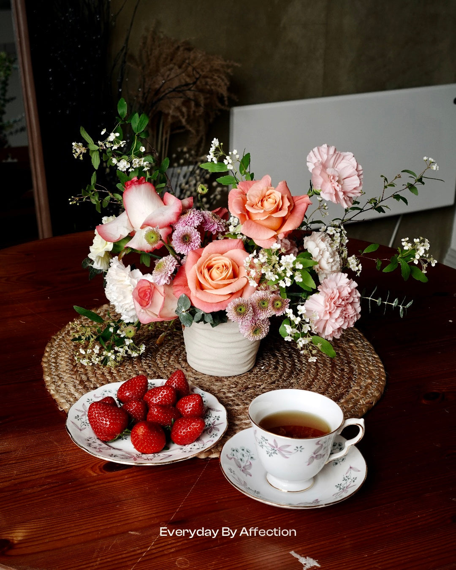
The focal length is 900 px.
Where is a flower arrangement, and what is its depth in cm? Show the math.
Pixel: (231, 247)
Edge pixels: (92, 244), (428, 250)
Size in the image = sqrt((428 - 92)^2 + (250 - 244)^2) = 336 px
Actual size: about 35.4 cm
Depth = focal length * actual size / size in the image = 900 * 35.4 / 336 = 94.8 cm
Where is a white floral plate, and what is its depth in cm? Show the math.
Pixel: (125, 444)
Edge pixels: (67, 430), (224, 431)
Size in the image = sqrt((224 - 67)^2 + (431 - 430)^2) = 157 px
Actual size: about 15.5 cm
Depth = focal length * actual size / size in the image = 900 * 15.5 / 157 = 88.9 cm
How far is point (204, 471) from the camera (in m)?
0.863
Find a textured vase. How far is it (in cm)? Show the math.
Pixel: (219, 348)
Edge pixels: (183, 340), (256, 358)
Size in the image = sqrt((256 - 183)^2 + (358 - 340)^2) = 75 px
Actual size: about 8.3 cm
Depth = focal length * actual size / size in the image = 900 * 8.3 / 75 = 99.6 cm
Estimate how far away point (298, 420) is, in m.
0.856
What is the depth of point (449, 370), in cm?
103.6
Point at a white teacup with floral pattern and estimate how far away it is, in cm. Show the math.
Pixel: (293, 451)
Edge pixels: (275, 487), (318, 394)
Size in the image = sqrt((318 - 275)^2 + (487 - 394)^2) = 102 px
Actual size: about 9.5 cm
Depth = focal length * actual size / size in the image = 900 * 9.5 / 102 = 83.8 cm
